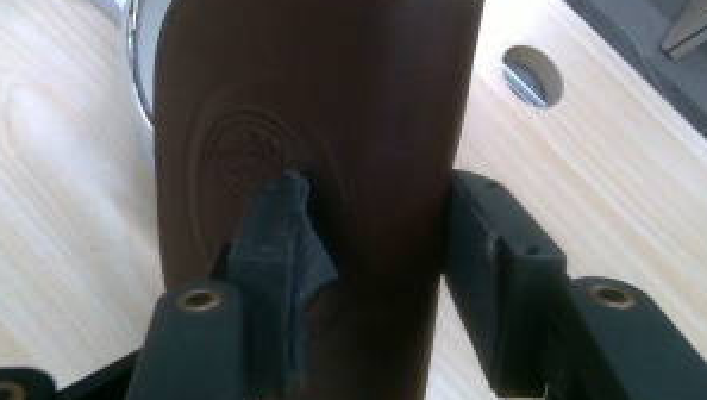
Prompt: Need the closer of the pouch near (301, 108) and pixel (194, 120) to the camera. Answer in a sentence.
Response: Comparing how far the pouch near (301, 108) and pixel (194, 120) are from the camera, the nearer is the pouch near (301, 108).

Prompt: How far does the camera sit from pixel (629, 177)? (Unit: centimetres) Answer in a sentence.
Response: The camera sees pixel (629, 177) at a depth of 36.1 centimetres.

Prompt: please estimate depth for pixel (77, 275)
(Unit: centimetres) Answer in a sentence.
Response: Pixel (77, 275) has a depth from the camera of 22.2 centimetres.

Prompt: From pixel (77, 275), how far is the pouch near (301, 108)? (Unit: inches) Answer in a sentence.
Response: The 3D distance between pixel (77, 275) and the pouch near (301, 108) comes to 7.1 inches.

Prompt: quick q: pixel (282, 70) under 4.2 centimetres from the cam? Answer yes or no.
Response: no

